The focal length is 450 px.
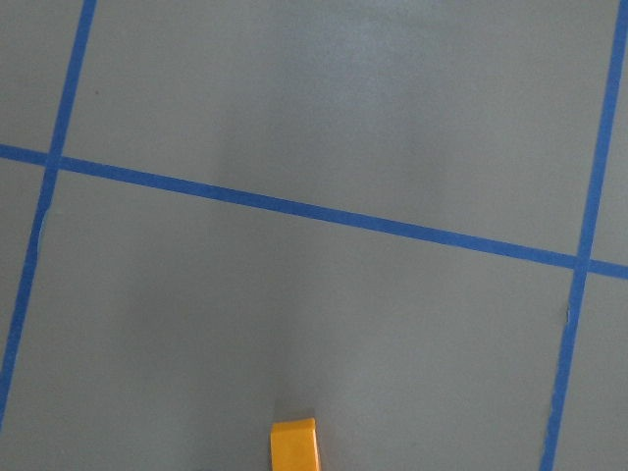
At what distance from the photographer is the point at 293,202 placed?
1.108ft

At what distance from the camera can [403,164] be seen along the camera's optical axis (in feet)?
1.112

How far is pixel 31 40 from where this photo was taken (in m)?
0.342

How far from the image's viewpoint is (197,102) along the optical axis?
0.340m

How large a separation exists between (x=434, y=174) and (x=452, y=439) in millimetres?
195

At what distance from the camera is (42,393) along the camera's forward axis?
0.331 m

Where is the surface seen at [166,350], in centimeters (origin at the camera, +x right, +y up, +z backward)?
(-10.9, -8.6, -33.3)

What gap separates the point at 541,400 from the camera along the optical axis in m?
0.332

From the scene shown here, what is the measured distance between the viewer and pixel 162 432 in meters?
0.331

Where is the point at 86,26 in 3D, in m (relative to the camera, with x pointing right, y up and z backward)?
(-0.173, 0.158, -0.342)

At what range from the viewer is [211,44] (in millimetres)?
342

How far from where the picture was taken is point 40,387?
13.05 inches

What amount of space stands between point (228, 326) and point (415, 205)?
0.165 metres

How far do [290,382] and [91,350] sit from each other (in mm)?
148

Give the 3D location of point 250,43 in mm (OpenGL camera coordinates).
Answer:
(-49, 144, -342)

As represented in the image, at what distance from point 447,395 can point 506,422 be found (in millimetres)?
47

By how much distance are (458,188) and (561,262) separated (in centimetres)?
9.3

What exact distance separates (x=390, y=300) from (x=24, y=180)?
0.287 meters
